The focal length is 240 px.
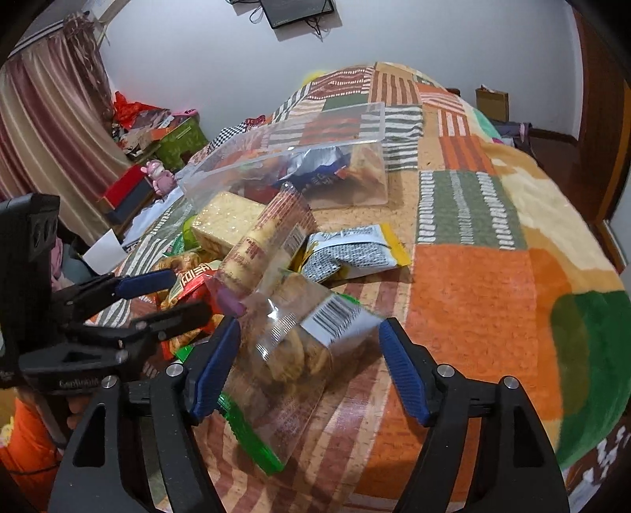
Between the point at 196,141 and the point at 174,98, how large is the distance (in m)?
0.486

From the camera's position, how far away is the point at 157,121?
1458 mm

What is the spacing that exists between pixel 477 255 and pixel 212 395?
0.191m

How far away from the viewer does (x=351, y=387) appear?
11.8 cm

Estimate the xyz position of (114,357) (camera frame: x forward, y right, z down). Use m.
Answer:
(0.081, -0.091, 0.045)

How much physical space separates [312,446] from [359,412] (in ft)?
0.101

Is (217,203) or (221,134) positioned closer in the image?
(217,203)

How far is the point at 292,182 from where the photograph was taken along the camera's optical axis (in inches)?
9.63

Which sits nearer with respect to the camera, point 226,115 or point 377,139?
point 377,139

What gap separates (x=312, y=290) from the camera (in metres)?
0.134

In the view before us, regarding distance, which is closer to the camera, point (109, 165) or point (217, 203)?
point (217, 203)

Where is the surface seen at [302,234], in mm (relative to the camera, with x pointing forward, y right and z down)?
(202, -5, -23)

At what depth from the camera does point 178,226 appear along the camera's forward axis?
14.60 inches

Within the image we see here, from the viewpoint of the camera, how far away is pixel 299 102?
1.856 ft

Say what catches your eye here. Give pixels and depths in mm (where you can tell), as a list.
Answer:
- green strip [252, 438]: 89 mm
- screen [296, 10]

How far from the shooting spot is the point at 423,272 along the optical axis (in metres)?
0.162

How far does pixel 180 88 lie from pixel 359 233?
81.46 inches

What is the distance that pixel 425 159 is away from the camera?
0.872ft
